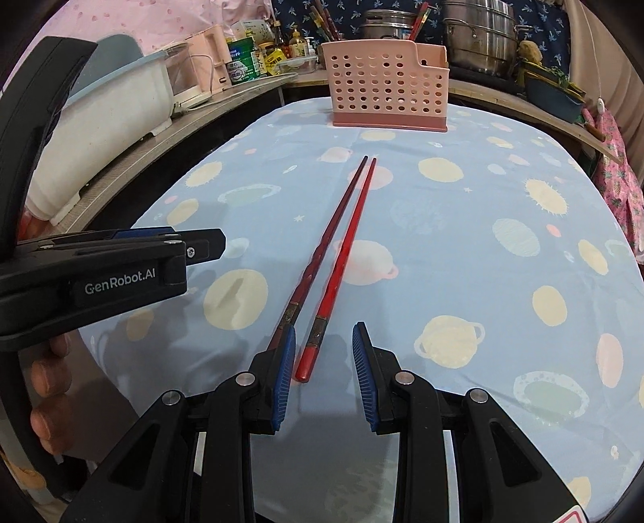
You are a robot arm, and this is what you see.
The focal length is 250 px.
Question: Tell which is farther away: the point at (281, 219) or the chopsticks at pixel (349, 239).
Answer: point at (281, 219)

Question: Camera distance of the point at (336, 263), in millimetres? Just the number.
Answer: 174

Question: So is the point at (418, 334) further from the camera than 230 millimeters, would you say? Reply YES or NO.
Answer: NO

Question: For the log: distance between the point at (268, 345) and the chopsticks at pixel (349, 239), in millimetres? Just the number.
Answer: 97

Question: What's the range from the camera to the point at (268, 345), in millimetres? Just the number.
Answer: 144

